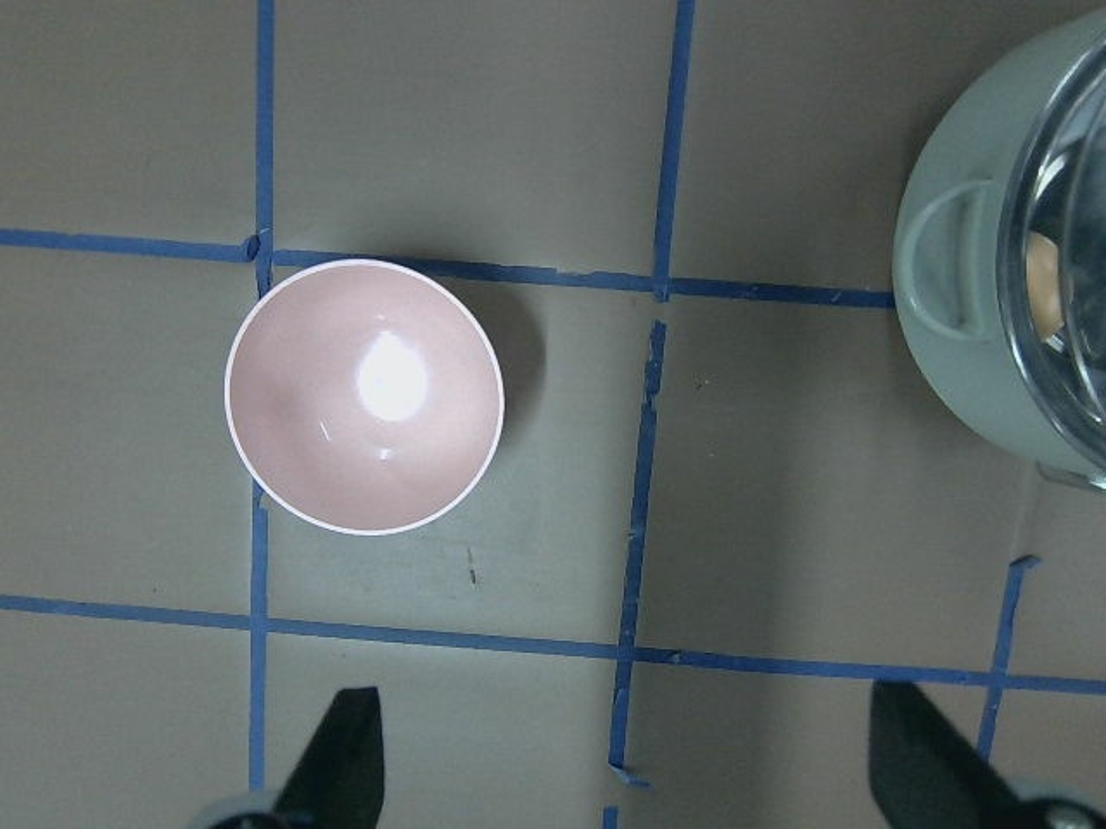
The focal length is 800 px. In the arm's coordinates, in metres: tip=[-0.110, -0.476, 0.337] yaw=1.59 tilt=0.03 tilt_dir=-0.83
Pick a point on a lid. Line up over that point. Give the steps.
Lid: at (1055, 251)
Where the gripper would land: (594, 436)
Offset right in the image ≈ 0.232 m
Offset up in the image ≈ 0.101 m
Image right, in the arm's axes = (cos(yaw), sin(yaw)) = (cos(1.59), sin(1.59)) = (-0.019, 1.000)
Image up, in the arm's axes = (-sin(yaw), cos(yaw)) = (-1.000, -0.019)
Move = offset right × image right + offset up × image up = 0.232 × (-0.019, 1.000) + 0.101 × (-1.000, -0.019) = (-0.105, 0.230) m
Goal = tip + move = (-0.110, -0.476) + (-0.105, 0.230) = (-0.215, -0.246) m
Length of the move = √((-0.105)² + 0.230²) = 0.253 m
Lined up before moving (within 0.02 m)? 0.253 ≥ 0.02, so no
